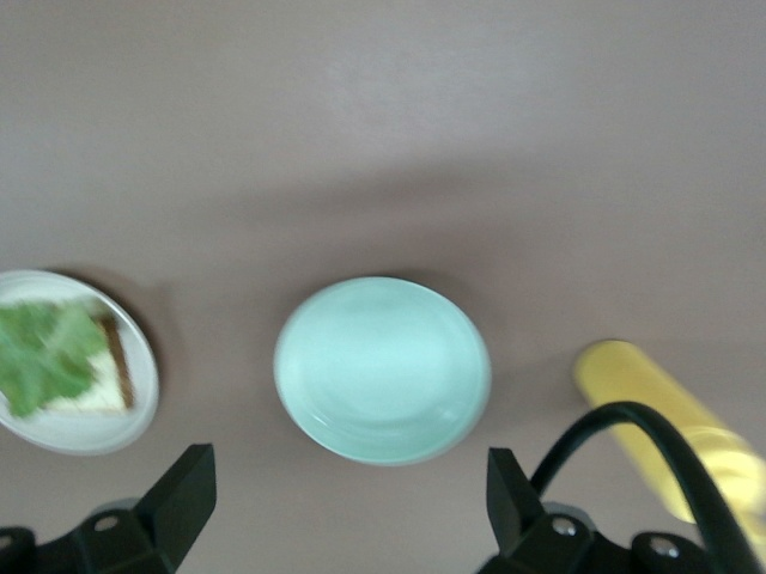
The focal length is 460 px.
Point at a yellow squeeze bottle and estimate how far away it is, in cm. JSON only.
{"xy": [613, 370], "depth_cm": 40.5}
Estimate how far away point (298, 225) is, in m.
0.422
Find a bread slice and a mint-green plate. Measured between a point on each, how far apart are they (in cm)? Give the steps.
Bread slice: pixel (110, 395), depth ~ 47.3 cm
Mint-green plate: pixel (381, 364), depth ~ 45.9 cm
Gap across the image ~ 28.1 cm
Depth gap = 47.3 - 45.9 = 1.4 cm
Distance = sqrt(gap across the image**2 + depth gap**2) = sqrt(28.1**2 + 1.4**2) = 28.1 cm
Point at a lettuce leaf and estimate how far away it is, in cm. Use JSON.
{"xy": [49, 340], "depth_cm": 45.3}
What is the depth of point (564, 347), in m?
0.449
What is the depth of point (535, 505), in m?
0.115
